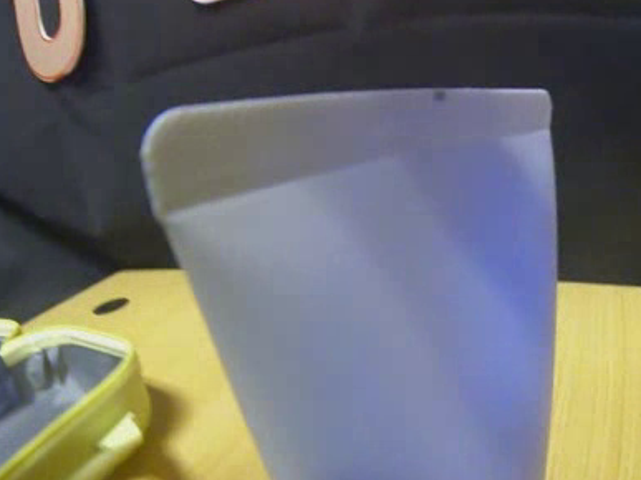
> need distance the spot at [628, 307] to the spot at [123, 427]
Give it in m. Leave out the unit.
0.441
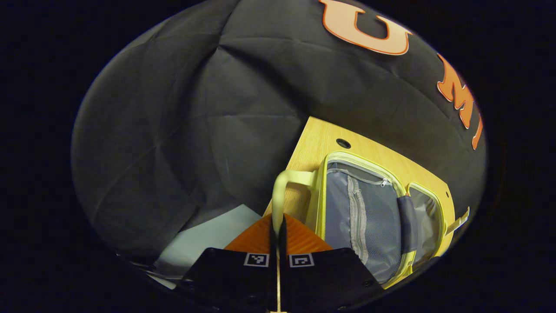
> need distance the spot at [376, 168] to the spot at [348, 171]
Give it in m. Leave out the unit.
0.070
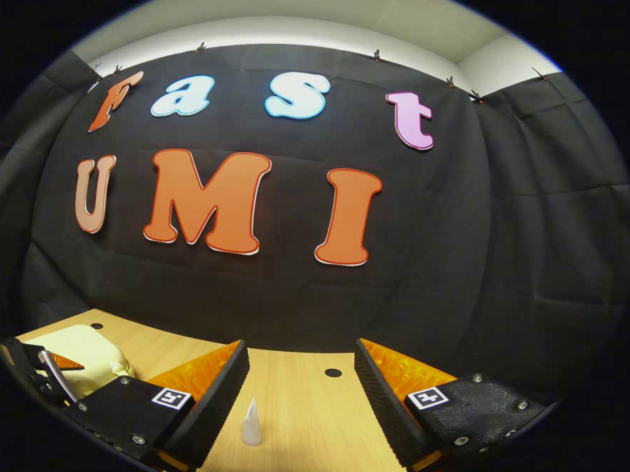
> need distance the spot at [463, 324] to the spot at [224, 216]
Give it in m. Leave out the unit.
0.973
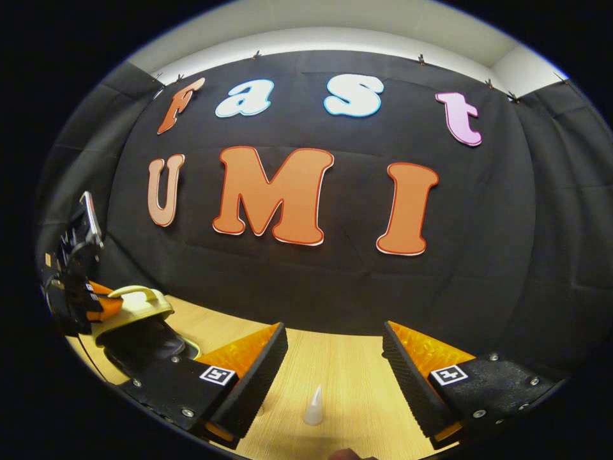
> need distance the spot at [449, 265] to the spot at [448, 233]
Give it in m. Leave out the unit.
0.118
